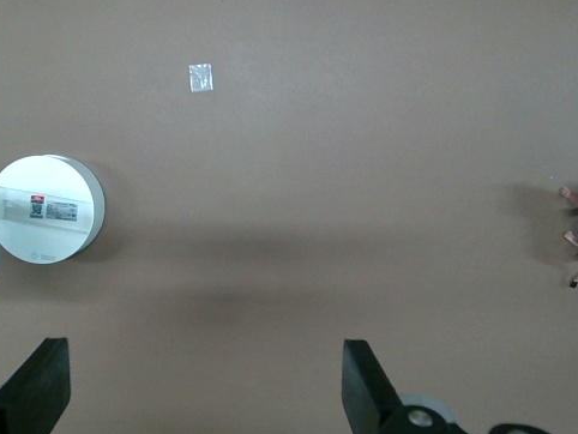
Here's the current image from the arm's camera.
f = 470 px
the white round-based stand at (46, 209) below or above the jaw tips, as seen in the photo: Above.
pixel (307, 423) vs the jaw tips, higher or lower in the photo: Lower.
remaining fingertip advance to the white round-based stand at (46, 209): 13.1 inches.
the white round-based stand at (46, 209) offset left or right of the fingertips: Left 7.7 inches.
